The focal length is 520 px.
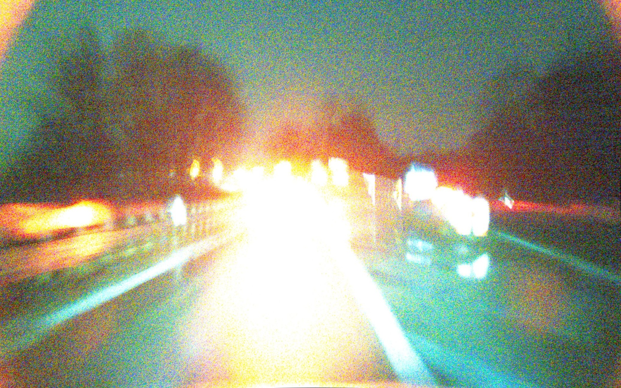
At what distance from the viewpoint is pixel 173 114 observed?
98.7 ft

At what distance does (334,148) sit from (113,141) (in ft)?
146

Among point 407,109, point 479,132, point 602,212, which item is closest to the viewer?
point 479,132

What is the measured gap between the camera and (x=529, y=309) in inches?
277

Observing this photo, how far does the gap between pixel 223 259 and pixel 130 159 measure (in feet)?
70.1

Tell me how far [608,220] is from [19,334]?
25.2m

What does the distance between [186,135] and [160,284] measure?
75.6 feet

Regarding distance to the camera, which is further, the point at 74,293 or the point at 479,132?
the point at 479,132

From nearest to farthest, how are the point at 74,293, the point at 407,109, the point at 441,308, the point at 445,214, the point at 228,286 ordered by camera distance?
the point at 441,308
the point at 74,293
the point at 228,286
the point at 445,214
the point at 407,109

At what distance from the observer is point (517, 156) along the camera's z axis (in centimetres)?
1790

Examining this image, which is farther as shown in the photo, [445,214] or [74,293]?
[445,214]

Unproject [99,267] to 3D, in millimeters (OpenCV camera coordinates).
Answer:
(-4346, 1467, 10516)

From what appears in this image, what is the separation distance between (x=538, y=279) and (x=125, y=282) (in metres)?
7.26

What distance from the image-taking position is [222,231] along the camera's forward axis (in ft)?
66.7

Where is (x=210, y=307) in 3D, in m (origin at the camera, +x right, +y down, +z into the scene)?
(-1.42, 1.49, 7.03)

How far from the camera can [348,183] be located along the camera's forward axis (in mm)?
62828

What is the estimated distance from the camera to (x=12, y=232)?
24.6 ft

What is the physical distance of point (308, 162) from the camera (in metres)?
71.9

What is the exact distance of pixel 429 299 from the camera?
758cm

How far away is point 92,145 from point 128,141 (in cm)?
419

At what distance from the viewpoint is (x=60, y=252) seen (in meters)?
8.33

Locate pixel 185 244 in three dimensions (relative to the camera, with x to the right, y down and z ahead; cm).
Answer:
(-364, 144, 1462)

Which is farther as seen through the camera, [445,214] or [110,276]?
[445,214]
